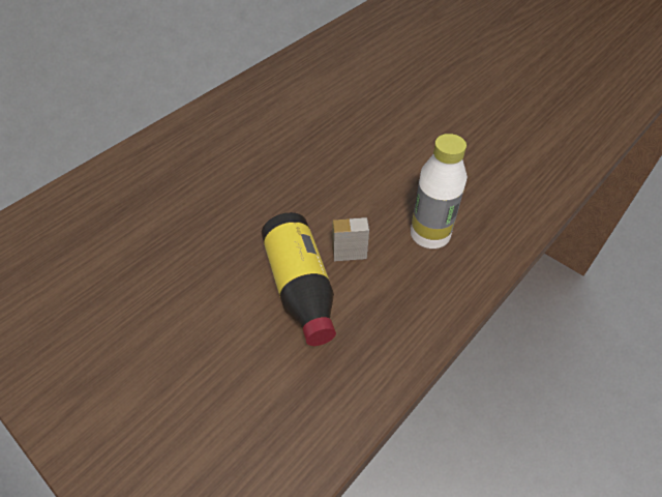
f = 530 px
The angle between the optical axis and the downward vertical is 38 deg.
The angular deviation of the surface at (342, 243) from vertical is 0 deg.
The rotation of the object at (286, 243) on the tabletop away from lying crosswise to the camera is 73 deg.
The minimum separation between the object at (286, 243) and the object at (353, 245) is 1.9cm.
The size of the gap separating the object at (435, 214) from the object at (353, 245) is 5.8cm.
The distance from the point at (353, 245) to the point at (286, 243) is 7.7cm.
